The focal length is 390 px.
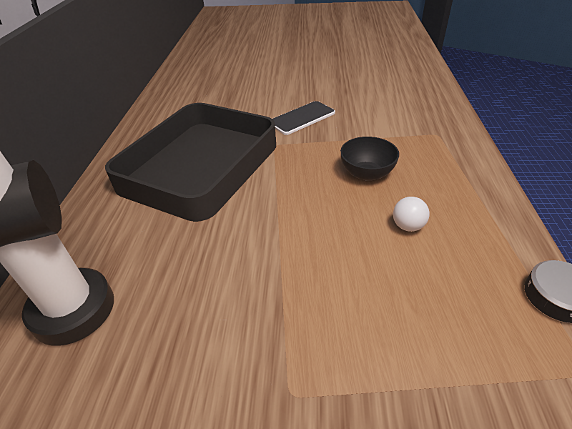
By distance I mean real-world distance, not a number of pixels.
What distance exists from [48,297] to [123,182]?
0.910 ft

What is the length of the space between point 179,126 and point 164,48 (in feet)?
1.673

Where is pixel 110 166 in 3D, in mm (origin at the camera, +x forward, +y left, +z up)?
(741, 332, 91)

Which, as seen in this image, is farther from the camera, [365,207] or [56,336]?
[365,207]

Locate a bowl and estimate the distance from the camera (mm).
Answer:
[369,157], 793 mm

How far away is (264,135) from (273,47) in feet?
2.100

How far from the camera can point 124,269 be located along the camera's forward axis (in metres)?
0.617

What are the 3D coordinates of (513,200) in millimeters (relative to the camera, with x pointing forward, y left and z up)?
(698, -404, 25)

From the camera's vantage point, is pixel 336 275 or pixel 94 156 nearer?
pixel 336 275

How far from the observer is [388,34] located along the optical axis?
4.391 feet

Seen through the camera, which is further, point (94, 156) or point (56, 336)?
point (94, 156)

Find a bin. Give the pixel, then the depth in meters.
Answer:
[193,160], 0.826 meters

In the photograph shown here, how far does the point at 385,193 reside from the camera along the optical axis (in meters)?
0.726

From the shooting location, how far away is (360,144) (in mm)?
788

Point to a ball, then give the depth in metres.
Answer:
[411, 214], 0.614 metres

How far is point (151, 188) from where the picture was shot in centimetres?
68.3

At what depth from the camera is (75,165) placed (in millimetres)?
789

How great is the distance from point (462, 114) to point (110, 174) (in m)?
0.784

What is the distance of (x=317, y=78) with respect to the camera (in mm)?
1107

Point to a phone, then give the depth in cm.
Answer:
(302,117), 93.0 cm

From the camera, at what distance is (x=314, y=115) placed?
3.068 feet
